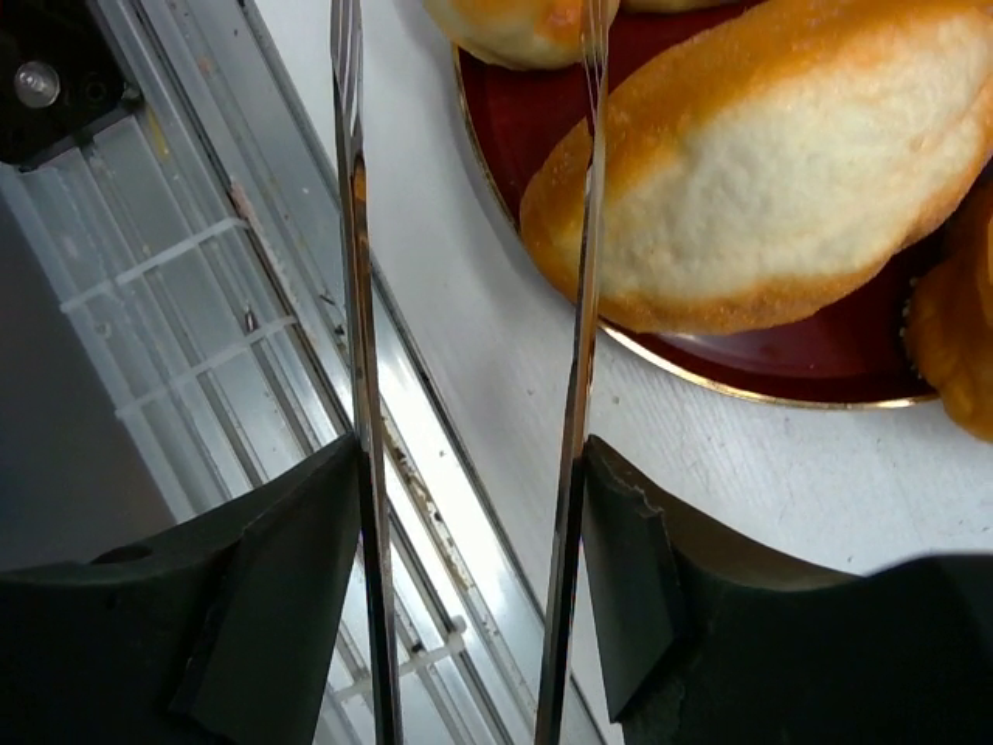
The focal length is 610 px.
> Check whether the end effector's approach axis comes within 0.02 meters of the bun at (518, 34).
Nope
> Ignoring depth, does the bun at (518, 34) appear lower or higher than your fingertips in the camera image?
Higher
